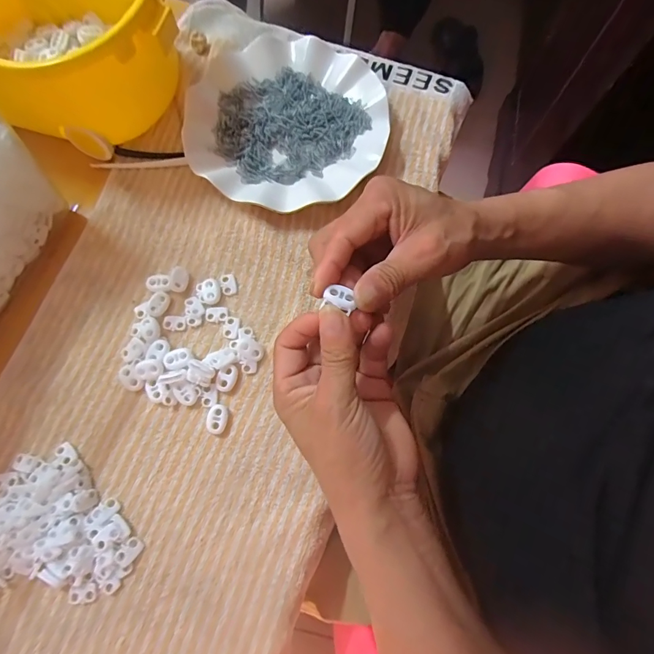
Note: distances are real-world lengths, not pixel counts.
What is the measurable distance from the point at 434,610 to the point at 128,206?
38.5 cm

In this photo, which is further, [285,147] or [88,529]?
[285,147]

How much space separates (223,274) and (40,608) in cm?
27.6

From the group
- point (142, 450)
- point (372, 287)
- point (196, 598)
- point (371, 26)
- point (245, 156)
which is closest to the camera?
point (372, 287)

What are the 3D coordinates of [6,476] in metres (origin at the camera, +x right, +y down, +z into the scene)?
(-0.240, 0.112, 0.294)

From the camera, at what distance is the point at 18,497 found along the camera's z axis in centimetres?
28.6

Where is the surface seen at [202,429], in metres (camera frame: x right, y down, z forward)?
(-0.097, 0.080, 0.307)

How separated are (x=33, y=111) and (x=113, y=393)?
236mm

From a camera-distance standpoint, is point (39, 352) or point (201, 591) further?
point (39, 352)

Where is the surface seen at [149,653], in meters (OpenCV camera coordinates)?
(-0.122, 0.224, 0.269)

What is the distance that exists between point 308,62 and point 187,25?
14.3 centimetres

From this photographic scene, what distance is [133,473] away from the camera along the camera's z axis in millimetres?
300

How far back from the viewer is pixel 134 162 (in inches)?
14.42

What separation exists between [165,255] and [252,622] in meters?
0.293

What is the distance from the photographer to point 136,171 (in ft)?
1.201

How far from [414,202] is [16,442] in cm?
34.4

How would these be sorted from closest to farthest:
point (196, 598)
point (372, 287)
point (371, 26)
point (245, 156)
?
point (372, 287)
point (196, 598)
point (245, 156)
point (371, 26)

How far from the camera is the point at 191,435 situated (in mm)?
306

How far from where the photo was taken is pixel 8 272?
0.312 m

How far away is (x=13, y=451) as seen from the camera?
0.990ft

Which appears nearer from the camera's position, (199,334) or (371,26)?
(199,334)

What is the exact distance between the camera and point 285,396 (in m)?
0.257

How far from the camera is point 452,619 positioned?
0.755 ft
